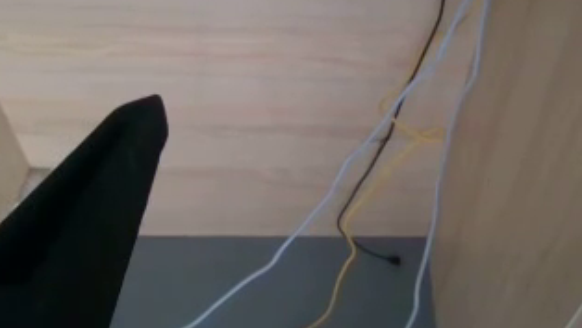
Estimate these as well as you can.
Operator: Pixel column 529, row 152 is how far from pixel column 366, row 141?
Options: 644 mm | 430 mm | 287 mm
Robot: 430 mm
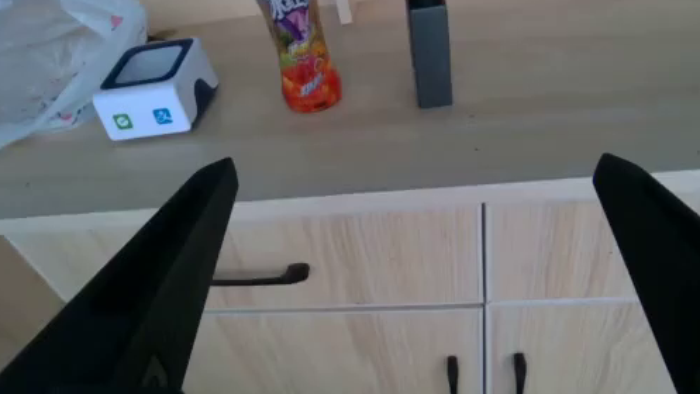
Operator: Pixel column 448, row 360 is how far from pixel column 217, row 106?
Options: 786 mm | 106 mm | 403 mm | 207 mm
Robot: 403 mm
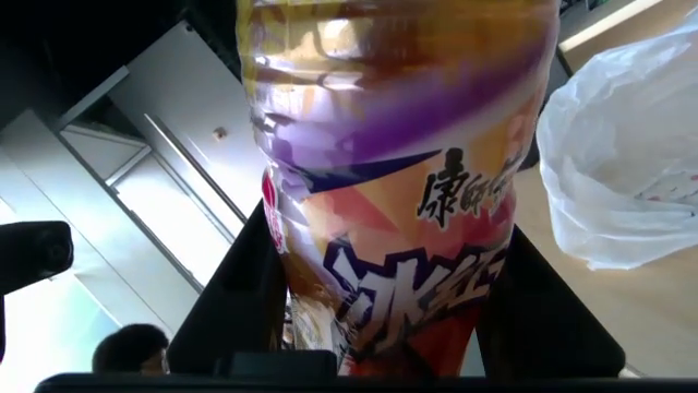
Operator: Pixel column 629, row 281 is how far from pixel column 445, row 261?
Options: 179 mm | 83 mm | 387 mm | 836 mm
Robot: 387 mm
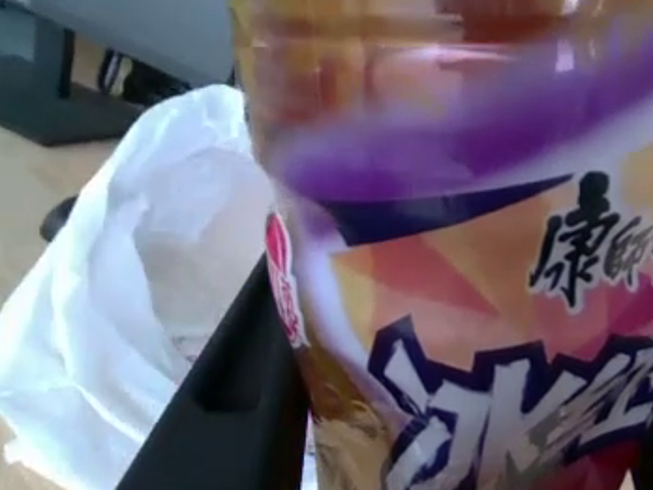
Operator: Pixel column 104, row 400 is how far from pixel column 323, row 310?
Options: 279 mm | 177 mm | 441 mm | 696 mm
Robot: 279 mm
